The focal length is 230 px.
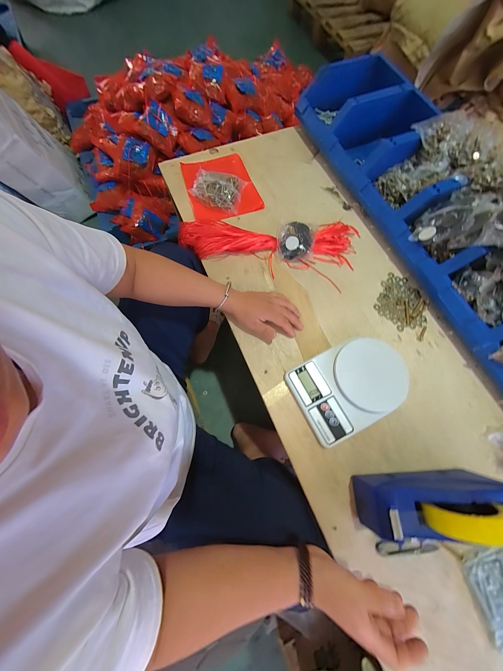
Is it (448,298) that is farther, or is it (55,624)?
(448,298)

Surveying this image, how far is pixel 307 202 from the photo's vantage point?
582 mm

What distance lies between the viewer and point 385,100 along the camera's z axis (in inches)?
22.93

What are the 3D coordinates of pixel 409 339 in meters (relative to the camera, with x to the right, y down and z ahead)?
(0.341, 0.009, 0.487)

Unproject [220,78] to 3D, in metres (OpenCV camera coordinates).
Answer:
(-0.115, -0.938, 0.827)

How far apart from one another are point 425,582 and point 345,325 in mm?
437

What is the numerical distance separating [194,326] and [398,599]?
0.54m

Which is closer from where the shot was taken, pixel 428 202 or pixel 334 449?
pixel 334 449

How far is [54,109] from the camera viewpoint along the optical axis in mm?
998

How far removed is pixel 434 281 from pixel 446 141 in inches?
12.45

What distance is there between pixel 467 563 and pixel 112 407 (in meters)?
0.58

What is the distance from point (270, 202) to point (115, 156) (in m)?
0.62

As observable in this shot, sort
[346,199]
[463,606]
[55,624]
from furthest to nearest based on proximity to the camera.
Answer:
[346,199]
[463,606]
[55,624]

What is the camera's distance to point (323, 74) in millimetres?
614

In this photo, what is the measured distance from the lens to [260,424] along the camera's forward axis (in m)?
0.77

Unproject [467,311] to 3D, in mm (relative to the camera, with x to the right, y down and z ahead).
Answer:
(440, -48, 460)

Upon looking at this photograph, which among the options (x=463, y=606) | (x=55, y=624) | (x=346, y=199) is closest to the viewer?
(x=55, y=624)

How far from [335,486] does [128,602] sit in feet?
1.08

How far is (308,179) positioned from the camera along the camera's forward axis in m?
0.61

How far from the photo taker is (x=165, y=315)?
19.64 inches

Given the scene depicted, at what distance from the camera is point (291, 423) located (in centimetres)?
42.5

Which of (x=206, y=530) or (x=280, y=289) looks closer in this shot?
(x=206, y=530)

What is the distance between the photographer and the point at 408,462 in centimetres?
40.6
